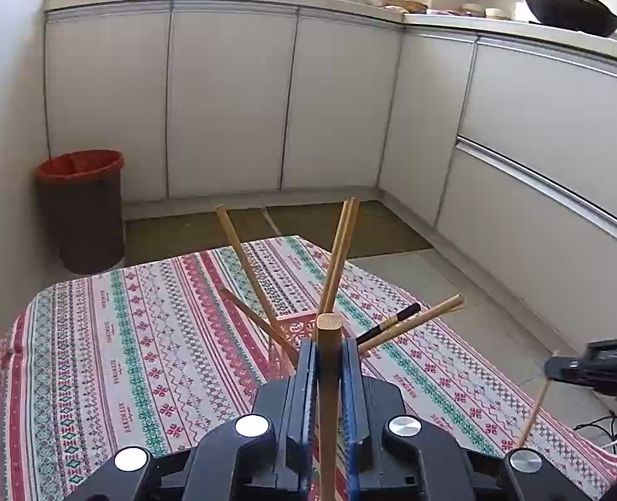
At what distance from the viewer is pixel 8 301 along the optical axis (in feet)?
2.129

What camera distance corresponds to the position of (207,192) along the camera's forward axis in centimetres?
130.7

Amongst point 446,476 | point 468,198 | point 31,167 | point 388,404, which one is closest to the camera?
point 446,476

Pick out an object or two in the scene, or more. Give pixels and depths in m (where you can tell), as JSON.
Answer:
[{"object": "patterned tablecloth", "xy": [130, 349], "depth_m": 0.442}, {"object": "red-lined brown bin", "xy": [83, 207], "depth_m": 0.888}, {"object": "wok", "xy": [569, 5], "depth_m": 0.748}, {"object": "thick wooden chopstick", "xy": [327, 424], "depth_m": 0.128}, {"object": "pink lattice utensil holder", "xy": [297, 333]}]

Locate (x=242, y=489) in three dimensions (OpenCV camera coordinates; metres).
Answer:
(-0.014, 0.047, 0.066)

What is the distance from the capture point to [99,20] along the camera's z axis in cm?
87.3

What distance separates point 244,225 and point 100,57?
2.421 feet

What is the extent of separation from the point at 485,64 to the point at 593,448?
38.01 inches

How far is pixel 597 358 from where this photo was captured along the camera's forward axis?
199 mm

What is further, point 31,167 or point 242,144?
point 242,144

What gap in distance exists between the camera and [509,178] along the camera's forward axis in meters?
0.909

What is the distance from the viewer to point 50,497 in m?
0.249

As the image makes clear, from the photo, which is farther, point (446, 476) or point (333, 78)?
point (333, 78)

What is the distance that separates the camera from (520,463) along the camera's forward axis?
0.059 m

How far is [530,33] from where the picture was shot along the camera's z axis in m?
0.727

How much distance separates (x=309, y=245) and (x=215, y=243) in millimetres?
580

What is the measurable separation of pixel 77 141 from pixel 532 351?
57.10 inches

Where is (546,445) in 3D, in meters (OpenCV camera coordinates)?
(0.272, 0.226, 0.347)
